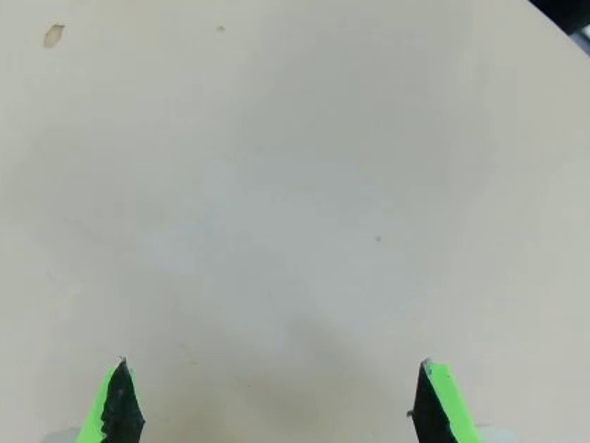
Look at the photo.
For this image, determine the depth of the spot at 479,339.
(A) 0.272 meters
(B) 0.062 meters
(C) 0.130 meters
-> A
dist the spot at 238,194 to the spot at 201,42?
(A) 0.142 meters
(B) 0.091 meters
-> B
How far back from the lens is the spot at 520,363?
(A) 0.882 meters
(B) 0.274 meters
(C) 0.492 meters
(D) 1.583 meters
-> B
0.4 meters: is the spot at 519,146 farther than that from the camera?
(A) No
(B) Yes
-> A
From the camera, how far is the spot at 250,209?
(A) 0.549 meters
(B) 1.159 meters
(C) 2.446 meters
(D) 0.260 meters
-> D
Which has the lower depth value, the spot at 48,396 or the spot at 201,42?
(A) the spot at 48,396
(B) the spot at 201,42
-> A
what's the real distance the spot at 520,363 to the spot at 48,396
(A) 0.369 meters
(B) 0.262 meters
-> B
